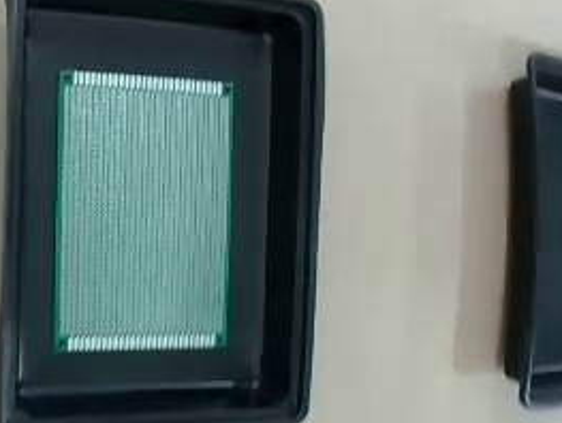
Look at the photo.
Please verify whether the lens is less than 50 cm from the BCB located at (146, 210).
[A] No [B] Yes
B
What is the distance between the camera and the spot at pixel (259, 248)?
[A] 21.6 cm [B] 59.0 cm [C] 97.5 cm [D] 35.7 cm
D
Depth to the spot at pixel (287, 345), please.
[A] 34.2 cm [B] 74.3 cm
A
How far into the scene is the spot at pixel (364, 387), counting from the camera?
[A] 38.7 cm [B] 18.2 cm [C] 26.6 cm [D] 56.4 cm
A
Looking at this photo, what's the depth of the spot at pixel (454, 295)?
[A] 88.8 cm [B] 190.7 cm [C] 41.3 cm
C
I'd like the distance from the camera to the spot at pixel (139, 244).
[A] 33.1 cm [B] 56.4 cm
A
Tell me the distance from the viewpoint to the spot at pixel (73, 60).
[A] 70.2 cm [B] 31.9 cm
B
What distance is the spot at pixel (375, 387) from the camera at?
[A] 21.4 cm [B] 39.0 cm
B
